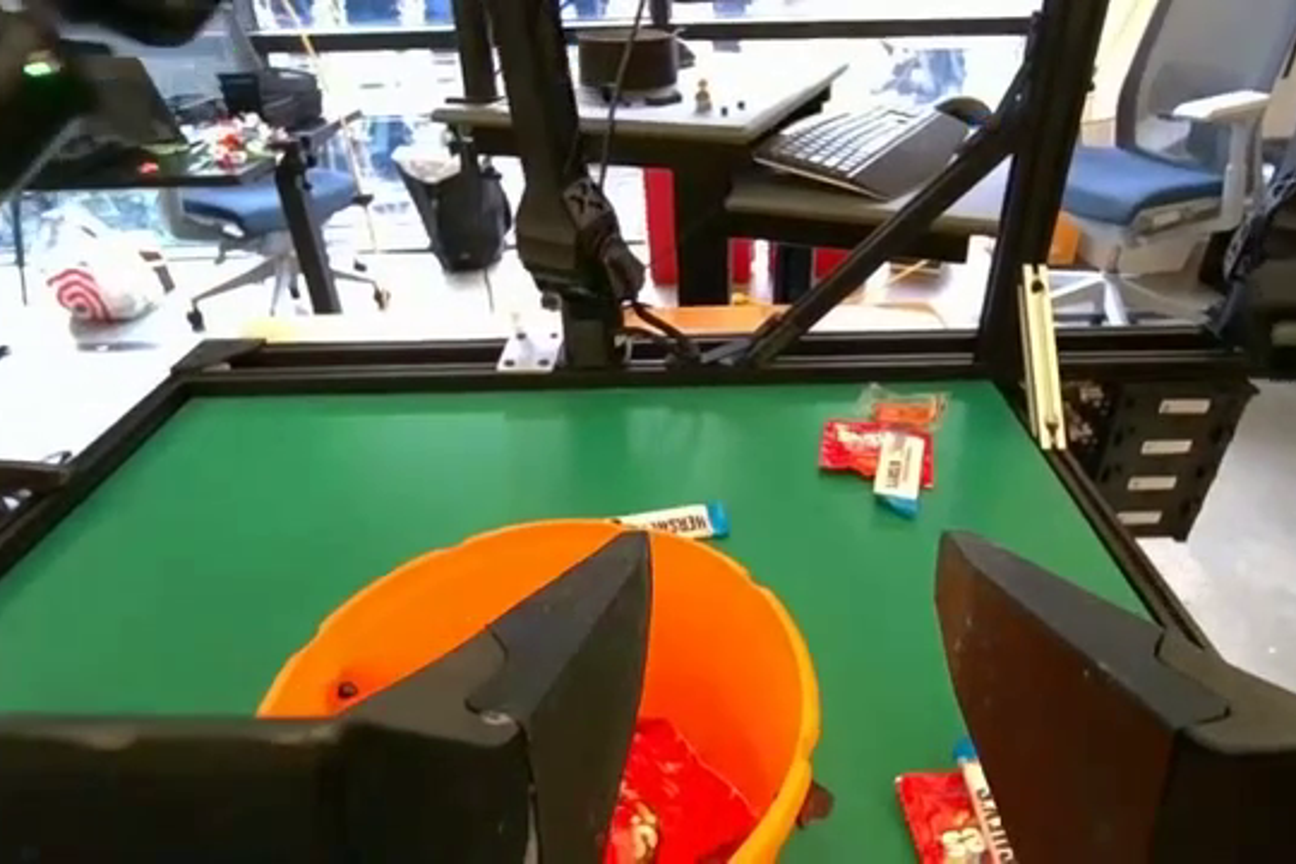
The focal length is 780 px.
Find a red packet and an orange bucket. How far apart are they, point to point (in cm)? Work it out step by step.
Red packet: pixel (930, 790), depth ≈ 35.4 cm
Orange bucket: pixel (728, 658), depth ≈ 31.1 cm
Offset in the image plane ≈ 11.9 cm
Depth offset = 35.4 - 31.1 = 4.3 cm
Total distance = √(offset in the image plane² + depth offset²) = √(11.9² + 4.3²) = 12.7 cm
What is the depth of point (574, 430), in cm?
63.1
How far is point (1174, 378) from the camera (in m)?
0.687
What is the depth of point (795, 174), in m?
0.968
